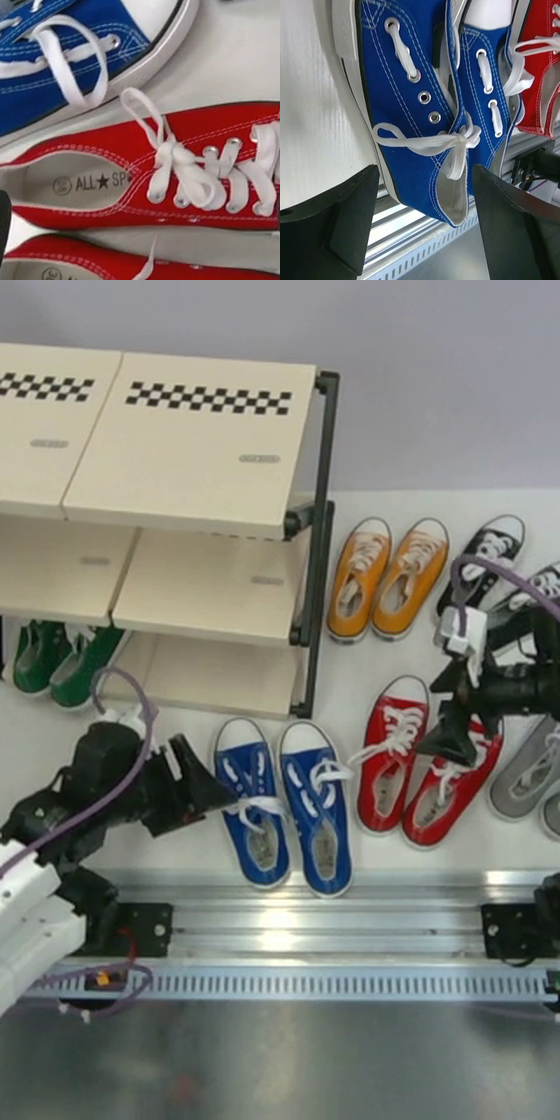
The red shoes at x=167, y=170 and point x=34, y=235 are 108 millimeters apart.
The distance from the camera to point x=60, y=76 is 273 millimeters.
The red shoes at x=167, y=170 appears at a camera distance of 245 millimeters.
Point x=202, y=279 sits 258 millimeters from the camera.
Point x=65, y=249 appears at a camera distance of 268 millimeters.
